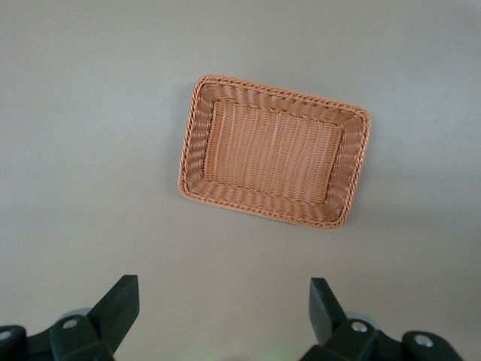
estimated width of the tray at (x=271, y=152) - 34 cm.
